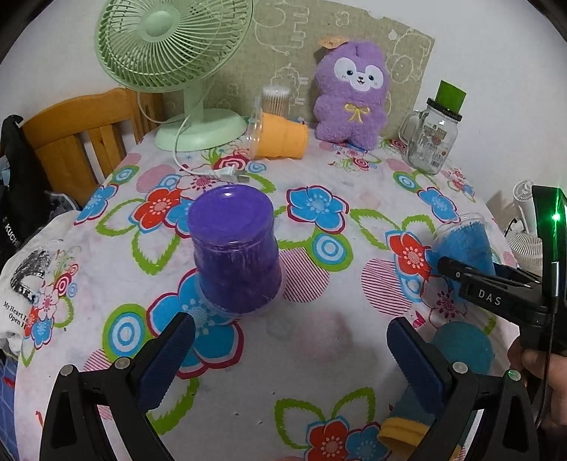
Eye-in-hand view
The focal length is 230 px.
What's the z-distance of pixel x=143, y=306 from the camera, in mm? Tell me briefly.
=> 165 mm from the camera.
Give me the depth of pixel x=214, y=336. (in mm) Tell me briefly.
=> Around 158 mm.
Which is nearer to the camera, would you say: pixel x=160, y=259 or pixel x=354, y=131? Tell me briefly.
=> It looks like pixel x=160, y=259 is nearer.
